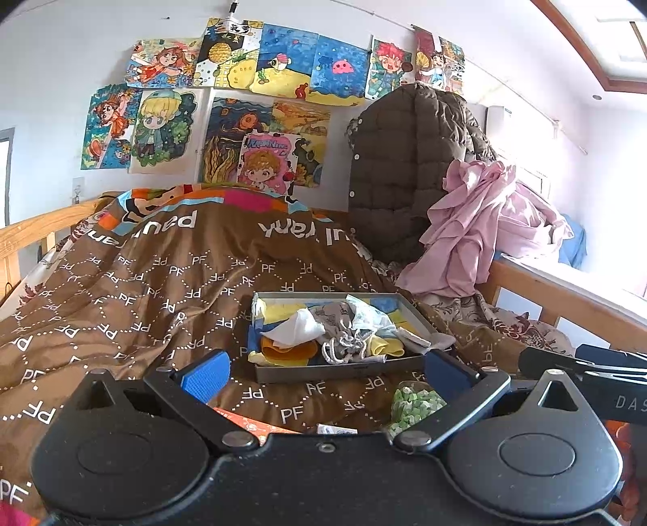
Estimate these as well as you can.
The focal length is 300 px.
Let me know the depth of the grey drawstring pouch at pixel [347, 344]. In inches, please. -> 18.3in.
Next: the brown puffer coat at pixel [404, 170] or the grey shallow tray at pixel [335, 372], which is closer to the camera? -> The grey shallow tray.
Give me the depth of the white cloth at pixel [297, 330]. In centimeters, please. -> 49.4cm.
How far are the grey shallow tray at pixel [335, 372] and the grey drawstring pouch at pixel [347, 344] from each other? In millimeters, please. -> 50mm.
